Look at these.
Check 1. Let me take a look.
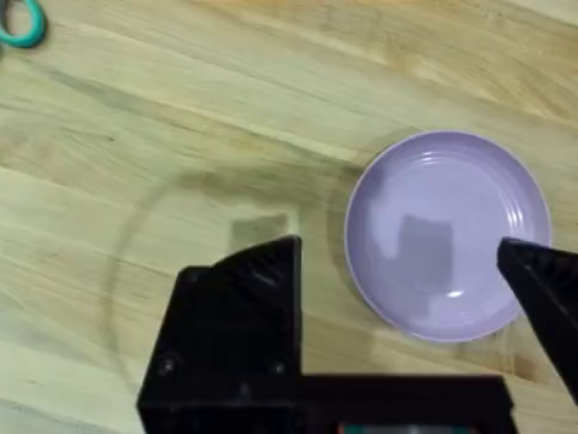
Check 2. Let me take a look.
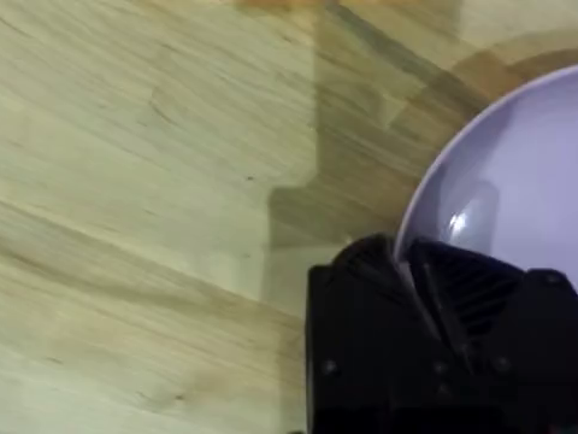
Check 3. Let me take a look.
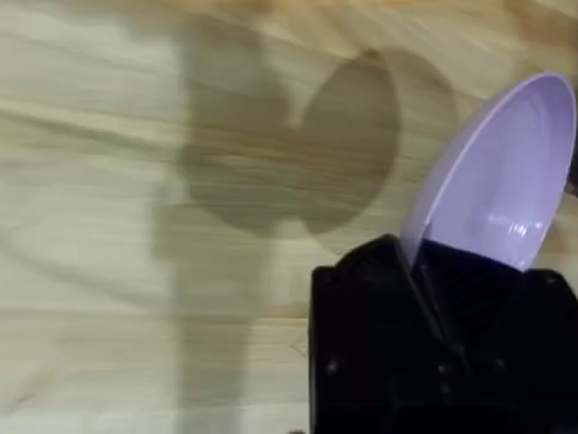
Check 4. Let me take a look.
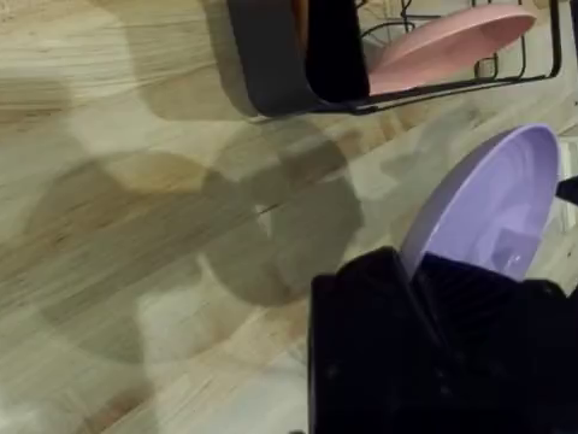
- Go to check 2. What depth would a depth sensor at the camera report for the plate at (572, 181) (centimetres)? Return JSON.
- {"answer_cm": 20.2}
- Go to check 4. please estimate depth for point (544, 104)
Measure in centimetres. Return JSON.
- {"answer_cm": 73.0}
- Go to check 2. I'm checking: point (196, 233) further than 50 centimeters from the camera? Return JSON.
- {"answer": false}
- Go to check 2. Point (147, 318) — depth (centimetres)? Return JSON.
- {"answer_cm": 22.4}
